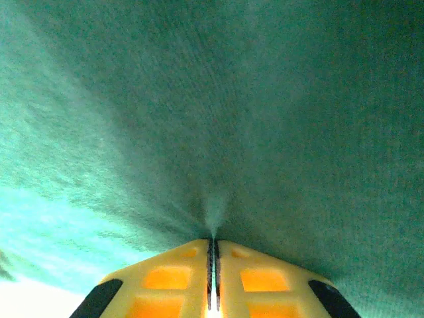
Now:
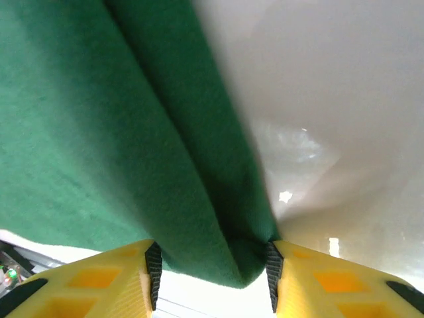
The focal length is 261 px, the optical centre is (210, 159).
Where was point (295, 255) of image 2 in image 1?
on the gripper
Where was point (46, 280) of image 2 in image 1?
on the gripper
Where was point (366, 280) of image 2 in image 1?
on the gripper
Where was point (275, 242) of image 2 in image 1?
on the gripper
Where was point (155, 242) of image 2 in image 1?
on the gripper
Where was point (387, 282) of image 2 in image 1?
on the gripper
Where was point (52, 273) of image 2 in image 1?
on the gripper
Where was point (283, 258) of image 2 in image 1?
on the gripper
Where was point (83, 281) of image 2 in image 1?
on the gripper
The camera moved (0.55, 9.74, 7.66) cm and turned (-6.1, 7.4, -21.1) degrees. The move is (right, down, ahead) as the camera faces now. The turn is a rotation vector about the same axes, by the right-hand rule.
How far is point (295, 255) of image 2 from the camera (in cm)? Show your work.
Same point in image 1: it moves with the camera, so can't triangulate
Estimated depth ~ 7.7 cm
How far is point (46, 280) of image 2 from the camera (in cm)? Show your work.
Same point in image 1: it moves with the camera, so can't triangulate
Estimated depth ~ 6.3 cm
